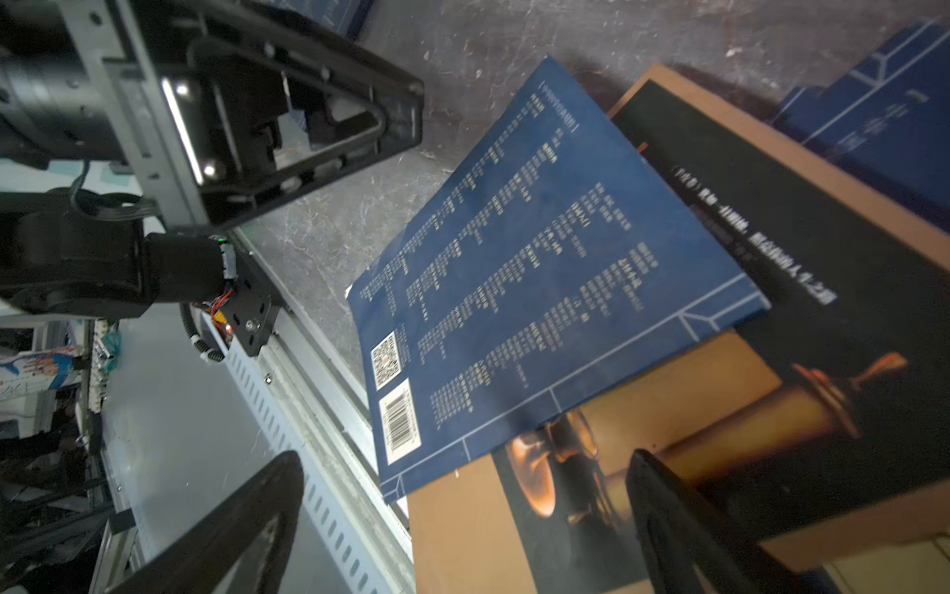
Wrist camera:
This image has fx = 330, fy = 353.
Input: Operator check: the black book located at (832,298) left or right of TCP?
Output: right
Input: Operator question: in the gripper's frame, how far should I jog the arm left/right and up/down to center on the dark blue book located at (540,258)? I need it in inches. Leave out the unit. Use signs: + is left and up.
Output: (-1.1, 1.5)
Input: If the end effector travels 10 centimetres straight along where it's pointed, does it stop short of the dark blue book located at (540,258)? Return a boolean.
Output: False
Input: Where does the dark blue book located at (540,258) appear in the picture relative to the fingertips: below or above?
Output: Above
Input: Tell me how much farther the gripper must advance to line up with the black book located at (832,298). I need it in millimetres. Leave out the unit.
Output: 14
